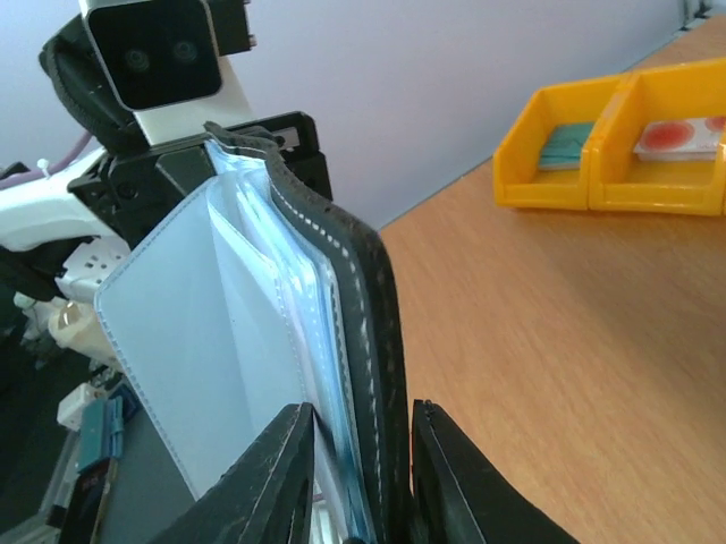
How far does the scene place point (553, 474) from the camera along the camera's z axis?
14.46 inches

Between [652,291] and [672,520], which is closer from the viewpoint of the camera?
[672,520]

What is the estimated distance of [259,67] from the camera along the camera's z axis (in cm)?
62.9

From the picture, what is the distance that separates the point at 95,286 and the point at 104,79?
29.1 centimetres

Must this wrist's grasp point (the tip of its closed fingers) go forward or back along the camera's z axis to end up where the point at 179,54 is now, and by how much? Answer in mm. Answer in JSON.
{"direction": "forward", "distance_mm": 74}

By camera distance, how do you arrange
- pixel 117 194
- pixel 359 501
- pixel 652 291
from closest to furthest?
pixel 359 501 → pixel 117 194 → pixel 652 291

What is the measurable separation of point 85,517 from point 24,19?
0.667m

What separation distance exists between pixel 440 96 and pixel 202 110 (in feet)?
1.937

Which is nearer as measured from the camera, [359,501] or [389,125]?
[359,501]

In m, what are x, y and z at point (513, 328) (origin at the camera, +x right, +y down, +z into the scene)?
(0.165, 0.064, 0.478)

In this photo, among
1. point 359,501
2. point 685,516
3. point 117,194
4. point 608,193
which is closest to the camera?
point 359,501

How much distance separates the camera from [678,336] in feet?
1.260

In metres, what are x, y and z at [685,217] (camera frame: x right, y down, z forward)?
(0.335, -0.053, 0.453)

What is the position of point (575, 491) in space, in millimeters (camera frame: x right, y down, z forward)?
(172, 177, 351)

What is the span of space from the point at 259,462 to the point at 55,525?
0.812 m

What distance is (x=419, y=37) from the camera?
649mm

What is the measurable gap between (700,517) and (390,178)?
0.604 metres

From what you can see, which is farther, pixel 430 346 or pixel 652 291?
pixel 430 346

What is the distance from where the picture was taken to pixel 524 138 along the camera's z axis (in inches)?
23.24

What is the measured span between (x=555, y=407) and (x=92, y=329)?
0.698 metres

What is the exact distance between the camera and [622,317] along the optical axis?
42.1 cm

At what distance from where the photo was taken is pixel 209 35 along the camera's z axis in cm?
17.1

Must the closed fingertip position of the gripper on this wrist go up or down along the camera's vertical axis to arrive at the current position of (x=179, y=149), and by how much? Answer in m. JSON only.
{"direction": "up", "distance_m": 0.084}

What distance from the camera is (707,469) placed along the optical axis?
12.49 inches

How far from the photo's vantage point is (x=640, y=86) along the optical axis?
0.516 meters

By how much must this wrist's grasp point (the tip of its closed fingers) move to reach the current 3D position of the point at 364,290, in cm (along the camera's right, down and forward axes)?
(0.0, -3.0, -2.4)

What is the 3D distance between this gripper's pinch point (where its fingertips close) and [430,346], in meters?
0.440
